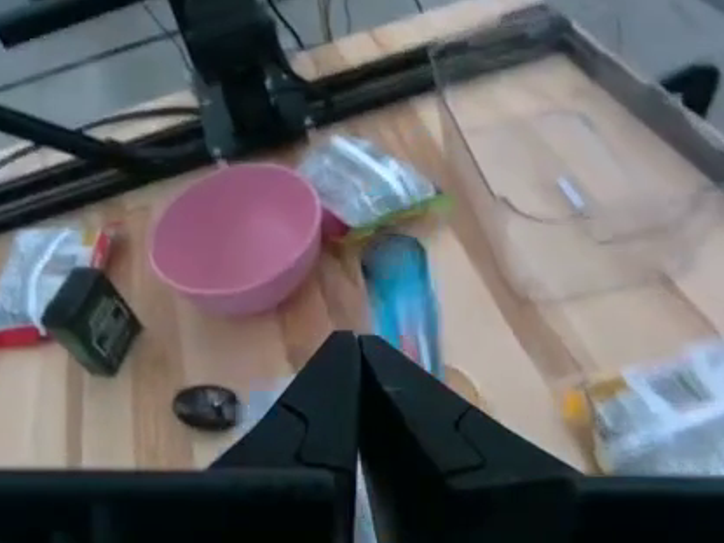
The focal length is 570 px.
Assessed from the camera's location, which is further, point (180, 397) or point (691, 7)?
point (691, 7)

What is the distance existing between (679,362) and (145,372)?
15.64 inches

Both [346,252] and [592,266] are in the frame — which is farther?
[346,252]

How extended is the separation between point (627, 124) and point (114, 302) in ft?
1.695

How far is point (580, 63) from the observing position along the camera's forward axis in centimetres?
66.1

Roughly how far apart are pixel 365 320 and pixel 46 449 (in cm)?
28.0

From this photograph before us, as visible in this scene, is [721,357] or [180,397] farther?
[180,397]

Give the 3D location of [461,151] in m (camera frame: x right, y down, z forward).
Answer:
(0.091, -0.112, 0.536)

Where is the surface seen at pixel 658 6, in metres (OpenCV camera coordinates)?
(1.093, -0.985, 2.185)

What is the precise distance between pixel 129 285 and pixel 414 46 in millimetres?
450

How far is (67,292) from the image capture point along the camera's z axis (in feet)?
1.403

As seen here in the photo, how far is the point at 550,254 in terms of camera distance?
42.3 centimetres

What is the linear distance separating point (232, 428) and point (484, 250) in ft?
0.854

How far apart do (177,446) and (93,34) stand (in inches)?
113.62

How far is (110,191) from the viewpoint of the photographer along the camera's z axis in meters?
0.619

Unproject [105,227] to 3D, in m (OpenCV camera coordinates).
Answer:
(-0.264, -0.045, 0.558)

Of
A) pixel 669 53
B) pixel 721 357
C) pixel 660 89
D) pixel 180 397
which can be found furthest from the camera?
pixel 669 53

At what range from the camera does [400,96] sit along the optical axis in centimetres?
66.8

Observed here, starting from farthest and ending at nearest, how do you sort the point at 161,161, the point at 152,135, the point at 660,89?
1. the point at 152,135
2. the point at 161,161
3. the point at 660,89

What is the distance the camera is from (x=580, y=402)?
1.269ft

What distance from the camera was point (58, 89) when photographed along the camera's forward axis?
7.892ft

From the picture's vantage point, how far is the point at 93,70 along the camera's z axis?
97.16 inches

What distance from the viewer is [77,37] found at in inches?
105.50
